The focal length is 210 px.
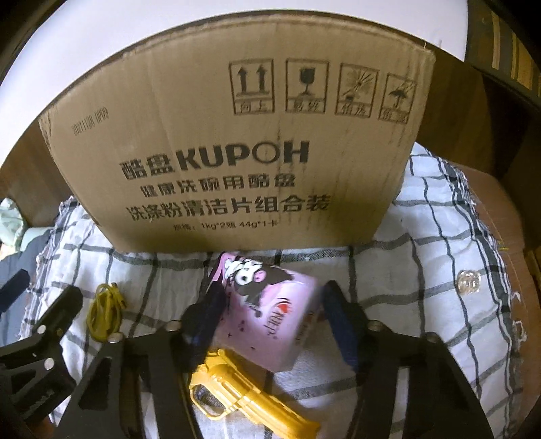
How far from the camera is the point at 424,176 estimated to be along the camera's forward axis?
21.4 centimetres

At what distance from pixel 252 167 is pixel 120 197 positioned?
90mm

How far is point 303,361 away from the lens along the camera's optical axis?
11.3cm

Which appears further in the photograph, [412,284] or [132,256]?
[132,256]

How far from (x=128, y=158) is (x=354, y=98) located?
11.5cm

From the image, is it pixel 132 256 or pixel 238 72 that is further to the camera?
pixel 132 256

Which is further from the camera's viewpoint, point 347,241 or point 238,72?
point 347,241

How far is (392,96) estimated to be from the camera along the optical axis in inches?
2.60

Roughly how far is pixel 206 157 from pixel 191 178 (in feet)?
0.054

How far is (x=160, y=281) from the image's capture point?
0.149 m

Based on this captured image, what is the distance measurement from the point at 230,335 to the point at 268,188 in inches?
3.33

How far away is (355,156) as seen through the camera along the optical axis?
0.094 meters

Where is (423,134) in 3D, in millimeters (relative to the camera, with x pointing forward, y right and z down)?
(263, 262, -171)

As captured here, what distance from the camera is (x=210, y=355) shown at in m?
0.106

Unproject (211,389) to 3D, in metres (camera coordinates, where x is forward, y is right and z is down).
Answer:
(0.092, -0.036, 0.092)

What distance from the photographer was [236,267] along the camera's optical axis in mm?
115

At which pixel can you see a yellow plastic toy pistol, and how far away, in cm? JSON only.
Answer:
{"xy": [243, 394], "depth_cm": 9.0}

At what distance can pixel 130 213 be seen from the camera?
120mm
